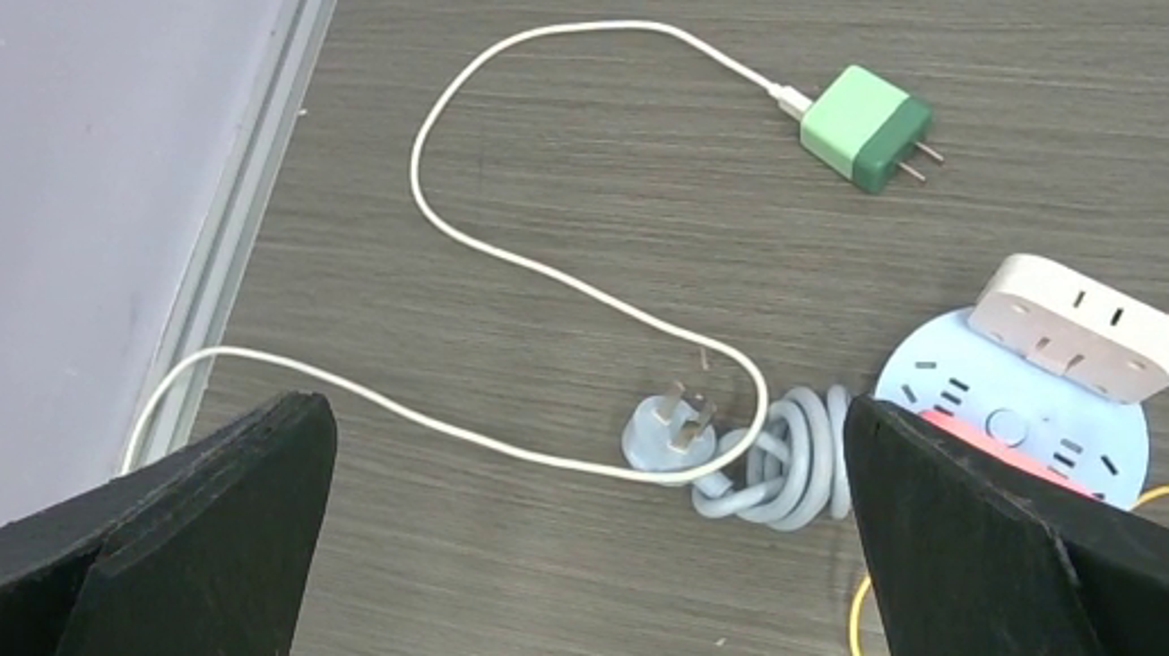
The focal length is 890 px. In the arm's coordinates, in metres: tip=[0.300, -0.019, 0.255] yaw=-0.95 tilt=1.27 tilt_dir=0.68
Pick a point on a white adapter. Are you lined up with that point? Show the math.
White adapter: pixel (1081, 329)
Going straight down, the gripper lands at: (698, 567)
Error right in the picture ≈ 0.136 m
Error up in the picture ≈ 0.064 m
Picture right, in the arm's axes = (cos(yaw), sin(yaw)) = (cos(-0.95), sin(-0.95)) = (0.582, -0.813)
Picture up, in the arm's axes = (-sin(yaw), cos(yaw)) = (0.813, 0.582)
Move = error right × picture right + error up × picture up = 0.136 × (0.582, -0.813) + 0.064 × (0.813, 0.582) = (0.131, -0.073) m
New position = tip + move = (0.300, -0.019) + (0.131, -0.073) = (0.431, -0.092) m
Length of the move = √(0.131² + (-0.073)²) = 0.150 m
Lined up (within 0.02 m)? 0.150 ≥ 0.02, so no
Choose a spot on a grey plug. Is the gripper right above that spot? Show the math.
Grey plug: pixel (679, 426)
Going straight down, the gripper lands at: (698, 567)
Error right in the picture ≈ -0.003 m
Error up in the picture ≈ 0.053 m
Picture right, in the arm's axes = (cos(yaw), sin(yaw)) = (cos(-0.95), sin(-0.95)) = (0.582, -0.813)
Picture up, in the arm's axes = (-sin(yaw), cos(yaw)) = (0.813, 0.582)
Move = error right × picture right + error up × picture up = -0.003 × (0.582, -0.813) + 0.053 × (0.813, 0.582) = (0.041, 0.033) m
New position = tip + move = (0.300, -0.019) + (0.041, 0.033) = (0.341, 0.014) m
Length of the move = √(0.041² + 0.033²) = 0.053 m
Lined up (within 0.02 m)? 0.053 ≥ 0.02, so no
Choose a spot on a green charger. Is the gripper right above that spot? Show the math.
Green charger: pixel (867, 130)
Going straight down, the gripper lands at: (698, 567)
Error right in the picture ≈ 0.084 m
Error up in the picture ≈ 0.180 m
Picture right, in the arm's axes = (cos(yaw), sin(yaw)) = (cos(-0.95), sin(-0.95)) = (0.582, -0.813)
Picture up, in the arm's axes = (-sin(yaw), cos(yaw)) = (0.813, 0.582)
Move = error right × picture right + error up × picture up = 0.084 × (0.582, -0.813) + 0.180 × (0.813, 0.582) = (0.195, 0.036) m
New position = tip + move = (0.300, -0.019) + (0.195, 0.036) = (0.495, 0.017) m
Length of the move = √(0.195² + 0.036²) = 0.198 m
Lined up (within 0.02 m)? 0.198 ≥ 0.02, so no
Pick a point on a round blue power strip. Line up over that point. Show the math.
Round blue power strip: pixel (1014, 417)
Going straight down, the gripper lands at: (698, 567)
Error right in the picture ≈ 0.125 m
Error up in the picture ≈ 0.049 m
Picture right, in the arm's axes = (cos(yaw), sin(yaw)) = (cos(-0.95), sin(-0.95)) = (0.582, -0.813)
Picture up, in the arm's axes = (-sin(yaw), cos(yaw)) = (0.813, 0.582)
Move = error right × picture right + error up × picture up = 0.125 × (0.582, -0.813) + 0.049 × (0.813, 0.582) = (0.113, -0.073) m
New position = tip + move = (0.300, -0.019) + (0.113, -0.073) = (0.413, -0.092) m
Length of the move = √(0.113² + (-0.073)²) = 0.135 m
Lined up before moving (within 0.02 m)? 0.135 ≥ 0.02, so no
